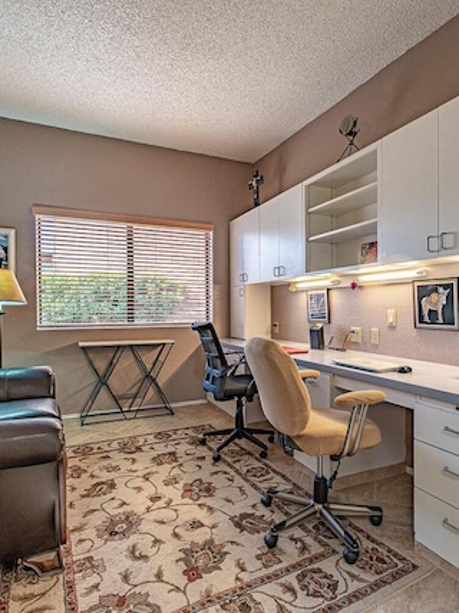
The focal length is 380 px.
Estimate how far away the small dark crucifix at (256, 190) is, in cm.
403.1
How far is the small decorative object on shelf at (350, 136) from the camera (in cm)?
274.8
